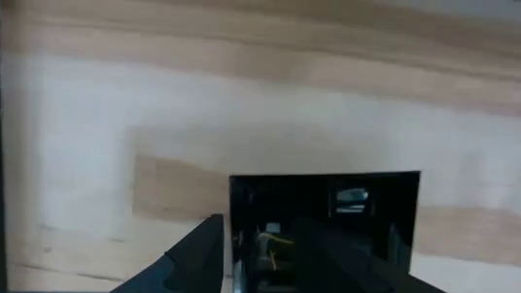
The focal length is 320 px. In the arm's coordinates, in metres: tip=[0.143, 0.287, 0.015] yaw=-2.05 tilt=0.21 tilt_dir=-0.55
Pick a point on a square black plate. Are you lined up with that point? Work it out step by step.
Square black plate: at (301, 198)
Going straight down, the gripper lands at: (262, 225)
Offset right in the picture ≈ 0.015 m
Offset up in the picture ≈ 0.011 m
Picture right, in the arm's axes = (cos(yaw), sin(yaw)) = (cos(-2.05), sin(-2.05)) = (-0.461, -0.887)
Picture up, in the arm's axes = (-sin(yaw), cos(yaw)) = (0.887, -0.461)
Move = offset right × picture right + offset up × picture up = 0.015 × (-0.461, -0.887) + 0.011 × (0.887, -0.461) = (0.003, -0.018) m
New position = tip + move = (0.143, 0.287) + (0.003, -0.018) = (0.146, 0.269) m
Length of the move = √(0.003² + (-0.018)²) = 0.018 m
Lined up (within 0.02 m)? 0.018 < 0.02, so yes
